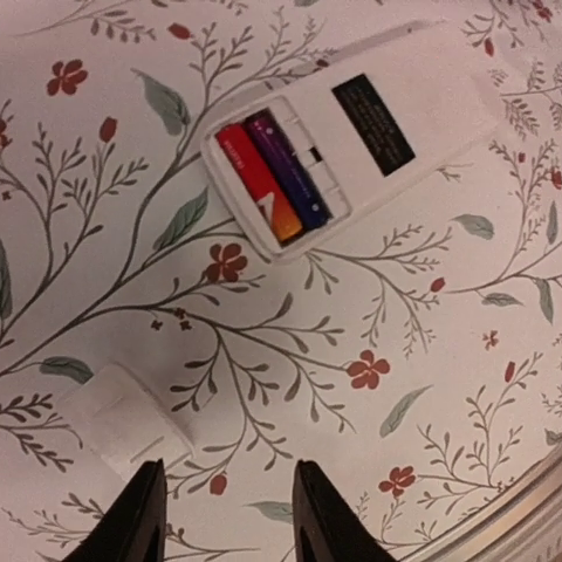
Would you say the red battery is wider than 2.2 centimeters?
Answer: no
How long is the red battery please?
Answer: I'd put the red battery at 4.4 centimeters.
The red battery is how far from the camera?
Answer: It's 12.9 centimeters away.
